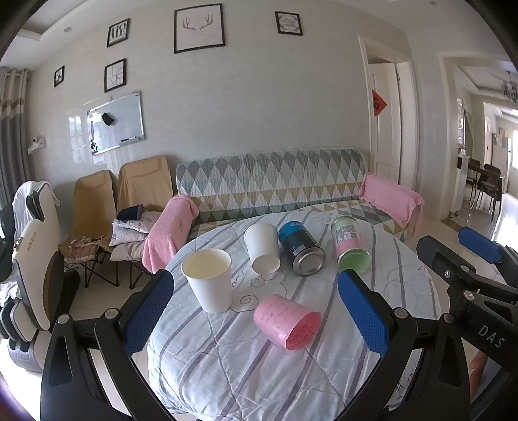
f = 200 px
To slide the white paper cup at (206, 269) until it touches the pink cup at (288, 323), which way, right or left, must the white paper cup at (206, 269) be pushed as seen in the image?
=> Right
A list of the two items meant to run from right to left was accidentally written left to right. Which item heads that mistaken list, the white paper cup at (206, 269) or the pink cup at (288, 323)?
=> The white paper cup
